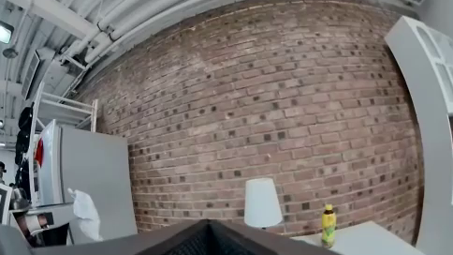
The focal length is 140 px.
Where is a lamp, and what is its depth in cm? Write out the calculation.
Pixel: (262, 208)
Edge pixels: (245, 203), (278, 203)
Size in the image = 278 - 245 = 33 px
Real size ~ 13.0 cm
Depth = focal length * real size / size in the image = 140 * 13.0 / 33 = 55.2 cm
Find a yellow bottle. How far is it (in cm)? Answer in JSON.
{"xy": [328, 217], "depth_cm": 48.5}
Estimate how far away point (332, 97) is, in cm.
66.1
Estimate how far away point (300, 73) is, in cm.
72.6
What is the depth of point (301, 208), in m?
0.677
